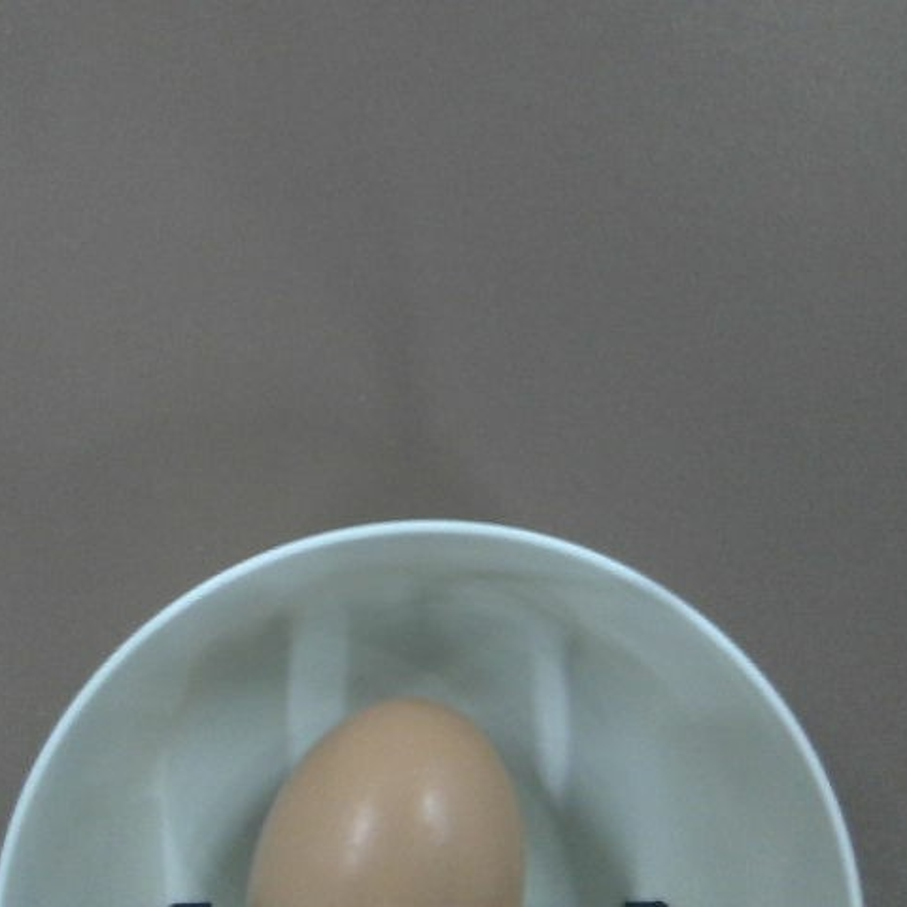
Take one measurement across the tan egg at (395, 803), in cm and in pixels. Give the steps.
Actual size ≈ 3.9 cm
Edges: (274, 803), (516, 803)
Size in the image = 516 − 274 = 242 px
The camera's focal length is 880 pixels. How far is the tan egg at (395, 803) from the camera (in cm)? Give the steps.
Distance from the camera = focal length × actual size / size in the image = 880 × 3.9 / 242 = 14.2 cm
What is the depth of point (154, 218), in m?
0.171
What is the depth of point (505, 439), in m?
0.170
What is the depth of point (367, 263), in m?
0.171
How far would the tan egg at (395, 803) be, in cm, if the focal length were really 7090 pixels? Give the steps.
Distance from the camera = focal length × actual size / size in the image = 7090 × 3.9 / 242 = 114.3 cm
